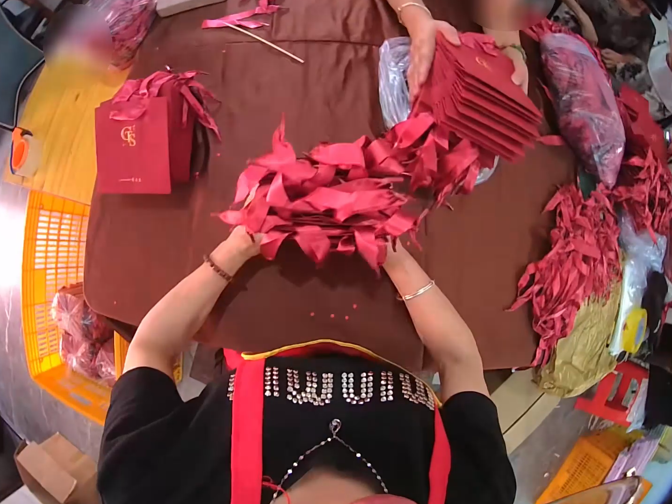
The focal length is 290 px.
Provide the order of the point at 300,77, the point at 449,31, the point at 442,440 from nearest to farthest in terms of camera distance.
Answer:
the point at 442,440 < the point at 449,31 < the point at 300,77

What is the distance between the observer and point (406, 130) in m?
0.350

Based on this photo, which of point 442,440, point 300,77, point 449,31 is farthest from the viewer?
point 300,77

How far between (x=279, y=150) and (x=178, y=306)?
9.17 inches

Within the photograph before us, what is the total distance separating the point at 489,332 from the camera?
0.463 m

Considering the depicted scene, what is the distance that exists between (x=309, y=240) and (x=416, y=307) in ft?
0.628

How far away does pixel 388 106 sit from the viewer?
15.97 inches

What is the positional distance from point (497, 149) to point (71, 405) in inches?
50.73

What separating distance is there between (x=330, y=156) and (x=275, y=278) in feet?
0.722

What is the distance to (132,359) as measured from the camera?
0.279 metres

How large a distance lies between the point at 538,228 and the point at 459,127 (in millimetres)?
323

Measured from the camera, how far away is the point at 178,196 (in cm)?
39.5

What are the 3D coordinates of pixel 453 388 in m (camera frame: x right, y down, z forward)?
(0.153, 0.172, 0.316)

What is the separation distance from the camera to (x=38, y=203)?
521 millimetres

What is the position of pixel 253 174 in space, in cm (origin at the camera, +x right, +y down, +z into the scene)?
(-7.8, -7.4, 26.0)

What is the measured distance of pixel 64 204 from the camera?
650 millimetres

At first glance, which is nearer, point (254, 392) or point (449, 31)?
point (254, 392)

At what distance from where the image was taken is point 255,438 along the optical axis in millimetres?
173

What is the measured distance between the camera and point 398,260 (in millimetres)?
384

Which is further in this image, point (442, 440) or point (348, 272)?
point (348, 272)

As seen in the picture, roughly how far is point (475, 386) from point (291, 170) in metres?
0.333

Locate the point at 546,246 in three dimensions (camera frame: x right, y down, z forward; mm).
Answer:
(423, -8, 459)
